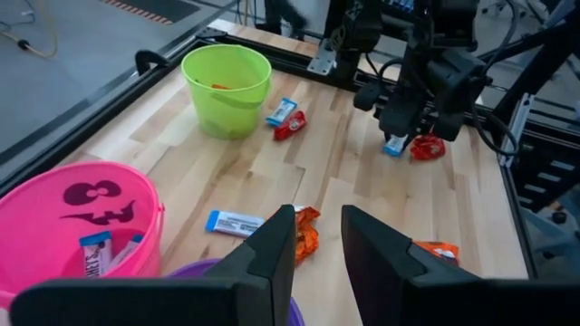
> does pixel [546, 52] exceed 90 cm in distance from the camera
no
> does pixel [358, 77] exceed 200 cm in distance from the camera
no
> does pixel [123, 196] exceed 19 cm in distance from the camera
yes
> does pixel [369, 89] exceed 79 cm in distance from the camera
no
